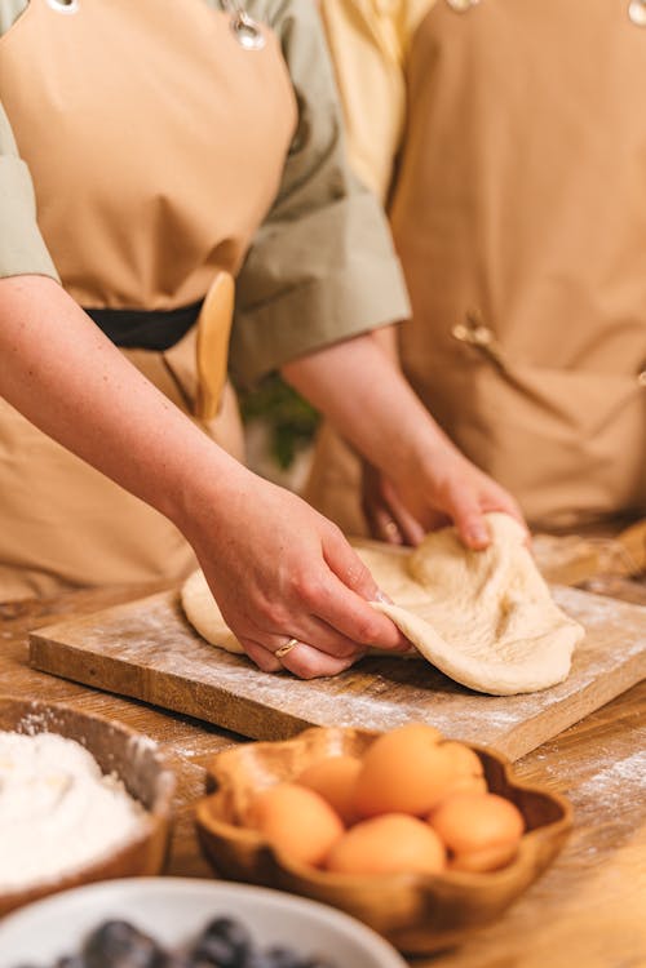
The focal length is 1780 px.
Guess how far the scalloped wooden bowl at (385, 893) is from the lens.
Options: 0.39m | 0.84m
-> 0.84m
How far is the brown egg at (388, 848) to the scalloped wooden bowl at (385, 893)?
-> 0.02m
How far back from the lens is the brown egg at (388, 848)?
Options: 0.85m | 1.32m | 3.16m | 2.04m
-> 0.85m
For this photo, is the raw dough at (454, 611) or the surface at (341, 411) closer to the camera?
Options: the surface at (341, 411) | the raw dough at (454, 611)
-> the raw dough at (454, 611)
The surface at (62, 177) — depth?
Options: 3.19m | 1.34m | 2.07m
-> 1.34m
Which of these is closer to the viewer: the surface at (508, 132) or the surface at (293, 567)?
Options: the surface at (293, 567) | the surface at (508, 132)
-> the surface at (293, 567)
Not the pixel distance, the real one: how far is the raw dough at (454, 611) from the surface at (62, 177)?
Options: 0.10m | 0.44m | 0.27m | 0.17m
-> 0.44m
